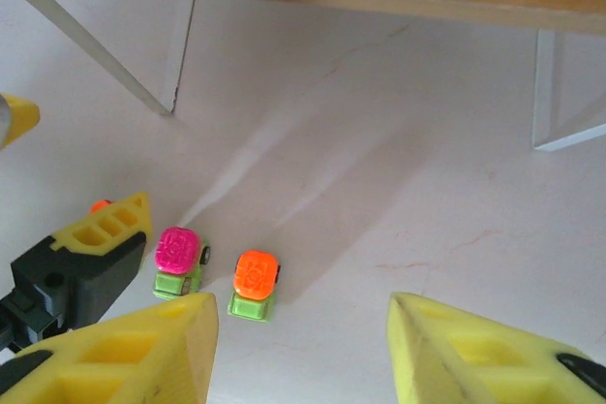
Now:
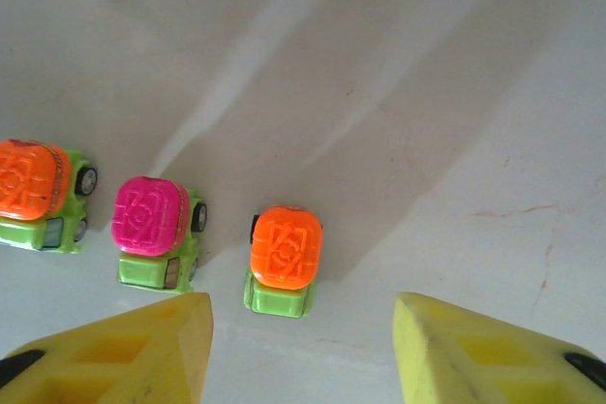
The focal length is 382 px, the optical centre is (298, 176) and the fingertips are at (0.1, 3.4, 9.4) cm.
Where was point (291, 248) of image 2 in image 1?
[257, 273]
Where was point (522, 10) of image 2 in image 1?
[407, 145]
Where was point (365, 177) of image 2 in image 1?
[309, 238]
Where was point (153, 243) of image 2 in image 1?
[178, 266]
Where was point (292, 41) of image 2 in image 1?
[271, 153]
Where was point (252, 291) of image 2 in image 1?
[233, 301]
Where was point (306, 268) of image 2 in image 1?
[265, 286]
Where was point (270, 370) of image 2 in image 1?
[240, 362]
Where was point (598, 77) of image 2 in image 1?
[453, 187]
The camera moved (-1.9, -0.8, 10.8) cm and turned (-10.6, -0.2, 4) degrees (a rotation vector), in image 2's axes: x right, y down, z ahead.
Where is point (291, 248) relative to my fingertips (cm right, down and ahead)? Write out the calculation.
Same point in image 1: (257, 273)
Lens distortion: small
Without the rotation = (257, 273) rotated by (10.6, 0.2, -4) degrees = (264, 203)
Disparity in y = 203 - 248 = -45 px
Pixels from centre = 203 - 176 = 27 px
Depth = (focal length * move down - pixels from centre * move ahead) / disparity = (382 * (-0.8) - 27 * 10.8) / (-45) = (-305.6 - 291.6) / (-45) = -597.2 / (-45) = 13.3 cm
Right of the camera = (x - centre x) * depth / focal length = (291 - 298) * 13.3 / 382 = -0.2 cm
Down from the camera = (y - centre y) * depth / focal length = (248 - 176) * 13.3 / 382 = 2.5 cm
Offset = (right, down, depth) - fingertips = (-0.2, 2.5, 13.3) - (0.1, 3.4, 9.4) = (-0.3, -0.9, 3.9) cm
Is that point where the fingertips would close? no
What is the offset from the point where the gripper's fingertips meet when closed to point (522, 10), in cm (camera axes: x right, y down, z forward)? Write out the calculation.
Same point in image 1: (407, 145)
Lens distortion: small
Without the rotation = (407, 145) rotated by (10.6, 0.2, -4) degrees = (407, 64)
Disparity in x = 407 - 522 = -115 px
Pixels from centre = 407 - 298 = 109 px
Depth = (focal length * move right - pixels from centre * move ahead) / disparity = (382 * (-1.9) - 109 * 10.8) / (-115) = (-725.8 - 1177.2) / (-115) = -1903 / (-115) = 16.5 cm
Right of the camera ≈ 9.8 cm
Down from the camera ≈ -7.3 cm
Offset = (right, down, depth) - fingertips = (9.8, -7.3, 16.5) - (0.1, 3.4, 9.4) = (9.7, -10.7, 7.1) cm
Is that point where the fingertips would close? no
